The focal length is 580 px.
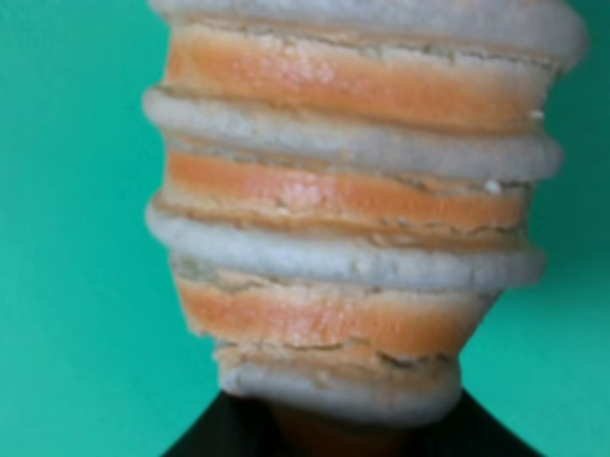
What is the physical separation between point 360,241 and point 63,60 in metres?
0.22

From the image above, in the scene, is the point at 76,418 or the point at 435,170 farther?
the point at 76,418

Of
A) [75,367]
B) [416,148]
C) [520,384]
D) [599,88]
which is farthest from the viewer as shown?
[75,367]

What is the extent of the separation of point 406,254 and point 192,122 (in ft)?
0.11

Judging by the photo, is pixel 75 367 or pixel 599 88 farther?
pixel 75 367

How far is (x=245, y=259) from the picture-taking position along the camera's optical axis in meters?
0.08

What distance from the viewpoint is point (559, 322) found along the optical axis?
0.783ft

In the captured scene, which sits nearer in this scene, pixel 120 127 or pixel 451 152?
pixel 451 152

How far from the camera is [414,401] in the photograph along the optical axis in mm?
78

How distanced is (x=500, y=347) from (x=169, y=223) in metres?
0.20

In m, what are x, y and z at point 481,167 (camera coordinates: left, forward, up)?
(-0.023, 0.075, 0.007)

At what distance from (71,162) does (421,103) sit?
22.0 cm

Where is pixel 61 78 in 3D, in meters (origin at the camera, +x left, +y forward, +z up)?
(0.105, 0.252, 0.063)

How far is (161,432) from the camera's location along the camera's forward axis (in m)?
0.28

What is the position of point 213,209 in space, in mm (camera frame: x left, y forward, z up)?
(12, 79, 2)

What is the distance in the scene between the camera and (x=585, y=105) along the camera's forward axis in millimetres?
222

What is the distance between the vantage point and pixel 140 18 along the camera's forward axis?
0.24 metres

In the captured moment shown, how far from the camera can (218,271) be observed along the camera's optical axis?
3.16 inches

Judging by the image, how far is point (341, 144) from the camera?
0.236ft

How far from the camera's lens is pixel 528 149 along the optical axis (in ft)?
0.26

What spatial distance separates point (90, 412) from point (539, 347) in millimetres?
207

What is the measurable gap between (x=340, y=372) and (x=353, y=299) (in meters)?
0.01

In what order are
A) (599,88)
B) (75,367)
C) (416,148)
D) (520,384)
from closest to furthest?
(416,148) < (599,88) < (520,384) < (75,367)
